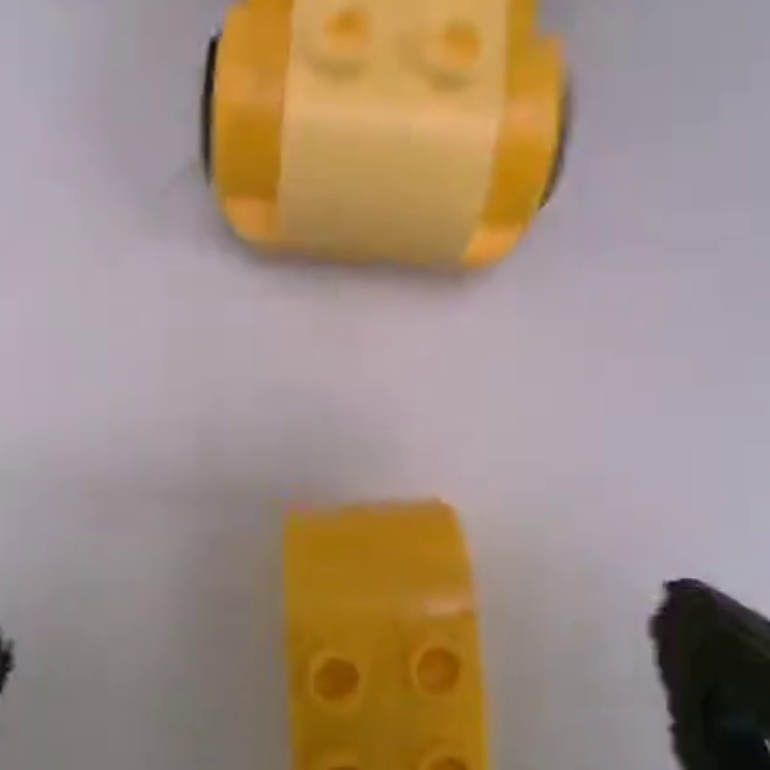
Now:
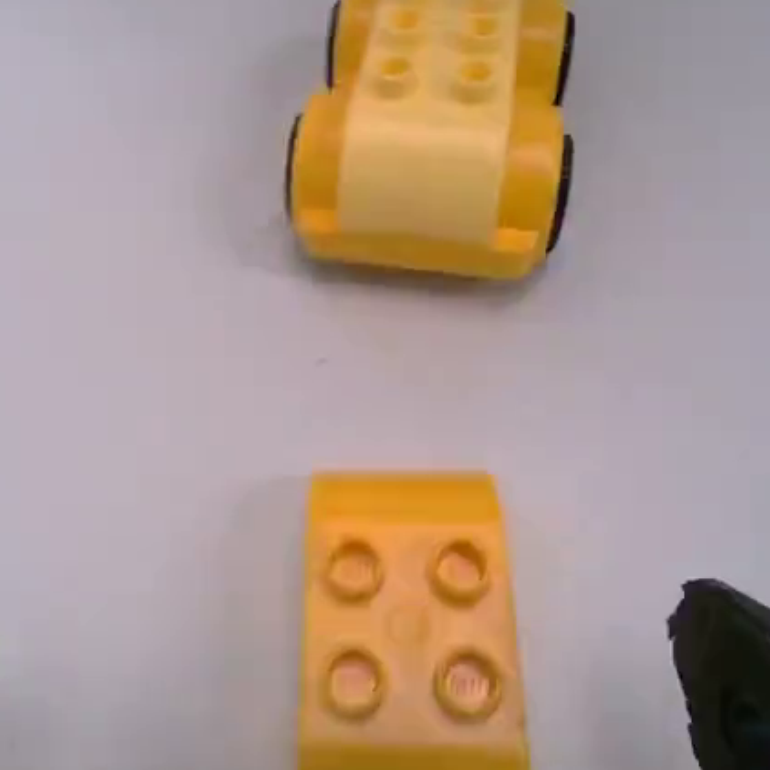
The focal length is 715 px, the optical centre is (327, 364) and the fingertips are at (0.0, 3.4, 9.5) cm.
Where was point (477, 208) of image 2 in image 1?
[455, 217]
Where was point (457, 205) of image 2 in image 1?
[430, 216]
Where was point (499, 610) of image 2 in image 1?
[471, 692]
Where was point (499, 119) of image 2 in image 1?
[488, 100]
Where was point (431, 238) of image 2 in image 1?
[396, 240]
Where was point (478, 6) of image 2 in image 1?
out of view
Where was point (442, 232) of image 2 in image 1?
[410, 237]
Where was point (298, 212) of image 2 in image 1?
[223, 195]
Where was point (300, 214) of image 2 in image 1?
[226, 200]
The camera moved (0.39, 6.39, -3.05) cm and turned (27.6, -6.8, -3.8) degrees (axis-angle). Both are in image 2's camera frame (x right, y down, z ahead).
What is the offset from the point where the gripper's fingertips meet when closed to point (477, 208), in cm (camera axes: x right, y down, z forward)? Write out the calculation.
Same point in image 1: (455, 217)
Lens distortion: small
With the camera's turn undone = (455, 217) rotated by (-27.6, 6.8, 3.8) degrees = (548, 582)
Disparity in y = 582 − 208 = 374 px
Pixels from centre = 582 − 364 = 218 px
Depth = (focal length × move down − pixels from centre × move ahead) ÷ disparity = (715 × 6.39 − 218 × (-3.05)) ÷ 374 = (4568.85 − (-664.9)) ÷ 374 = 5233.75 ÷ 374 = 14.0 cm
Right of the camera = (x − centre x) × depth ÷ focal length = (477 − 327) × 14.0 ÷ 715 = 2.9 cm
Down from the camera = (y − centre y) × depth ÷ focal length = (208 − 364) × 14.0 ÷ 715 = -3.1 cm
Offset = (right, down, depth) − fingertips = (2.9, -3.1, 14.0) − (0.0, 3.4, 9.5) = (2.9, -6.5, 4.5) cm
Would the fingertips close on that exact spot? no
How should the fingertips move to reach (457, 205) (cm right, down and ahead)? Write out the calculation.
Same point in image 1: (430, 216)
Lens distortion: small
With the camera's turn undone = (430, 216) rotated by (-27.6, 6.8, 3.8) degrees = (521, 579)
Disparity in y = 579 − 205 = 374 px
Pixels from centre = 579 − 364 = 215 px
Depth = (focal length × move down − pixels from centre × move ahead) ÷ disparity = (715 × 6.39 − 215 × (-3.05)) ÷ 374 = (4568.85 − (-655.75)) ÷ 374 = 5224.6 ÷ 374 = 14.0 cm
Right of the camera = (x − centre x) × depth ÷ focal length = (457 − 327) × 14.0 ÷ 715 = 2.5 cm
Down from the camera = (y − centre y) × depth ÷ focal length = (205 − 364) × 14.0 ÷ 715 = -3.1 cm
Offset = (right, down, depth) − fingertips = (2.5, -3.1, 14.0) − (0.0, 3.4, 9.5) = (2.5, -6.5, 4.5) cm
Would the fingertips close on that exact spot? no
